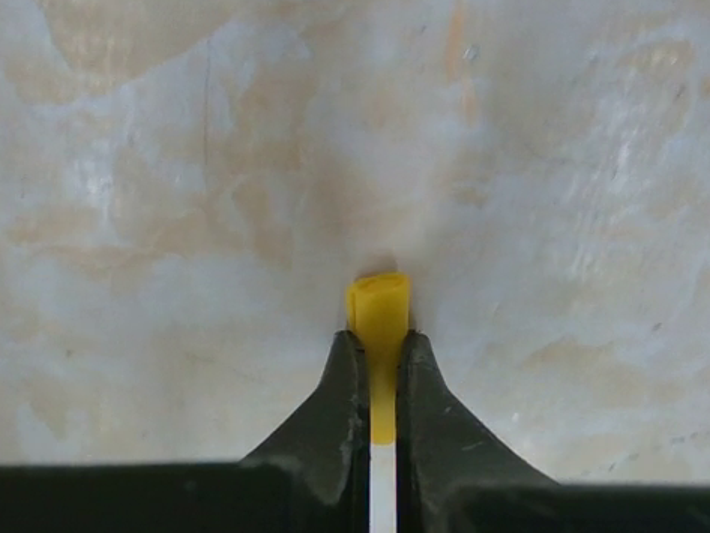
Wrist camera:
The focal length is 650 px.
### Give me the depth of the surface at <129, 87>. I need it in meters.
The depth is 0.129 m.

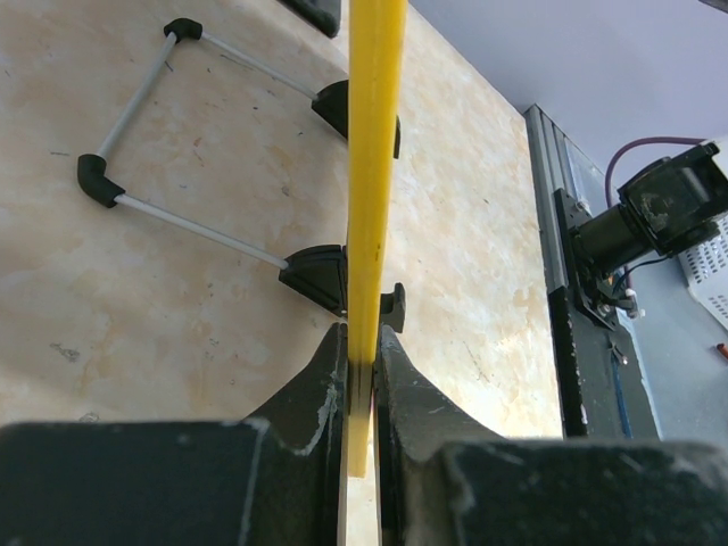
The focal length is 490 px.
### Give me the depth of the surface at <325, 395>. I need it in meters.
The depth is 0.088 m.

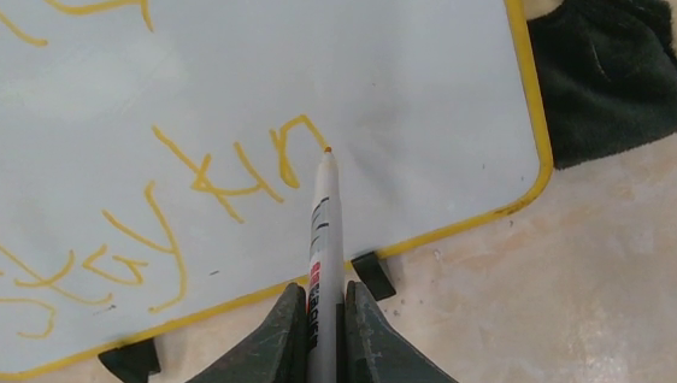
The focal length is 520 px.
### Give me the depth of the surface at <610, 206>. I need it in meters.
The depth is 0.275 m.

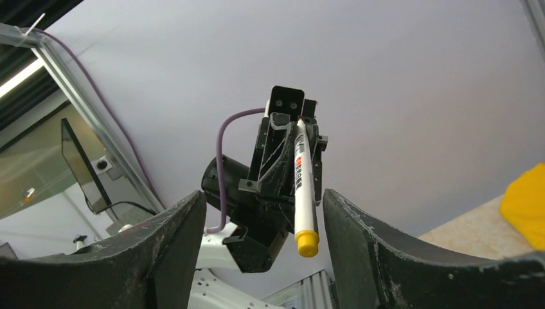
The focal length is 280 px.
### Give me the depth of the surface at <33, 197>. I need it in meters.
The depth is 3.490 m.

